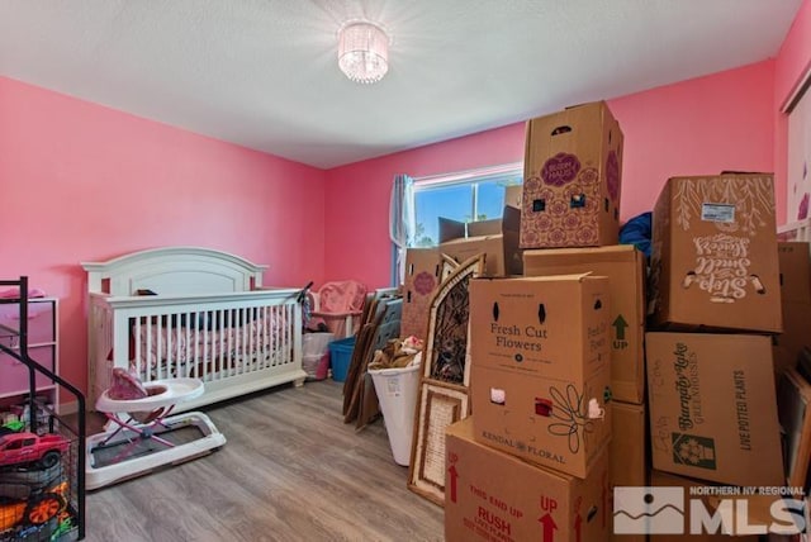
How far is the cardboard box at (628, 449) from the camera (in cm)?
135.1
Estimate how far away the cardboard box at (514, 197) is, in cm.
276.2
